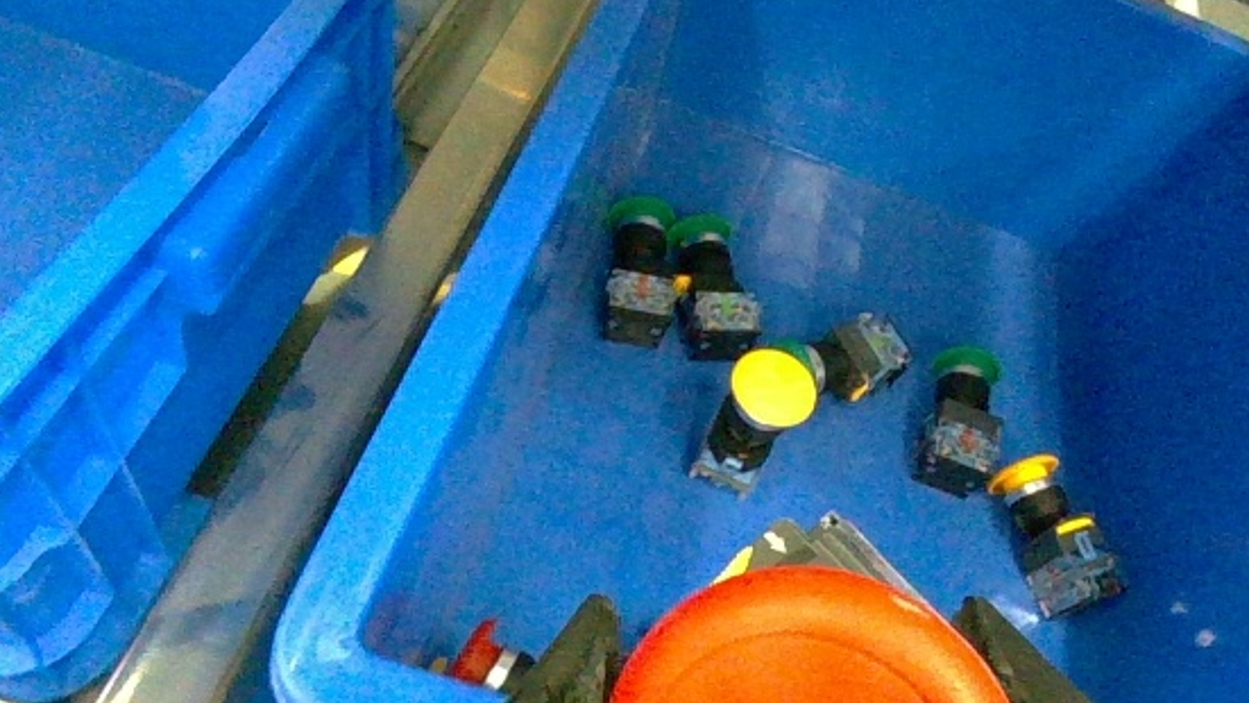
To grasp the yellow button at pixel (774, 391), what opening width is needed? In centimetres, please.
Roughly 4.2 centimetres.
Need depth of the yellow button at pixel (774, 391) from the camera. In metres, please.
It's roughly 0.405 metres from the lens.
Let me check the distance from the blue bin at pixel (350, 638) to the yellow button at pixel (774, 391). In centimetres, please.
approx 25.1 centimetres
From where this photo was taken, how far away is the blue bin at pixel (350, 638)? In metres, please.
0.187 metres, roughly.
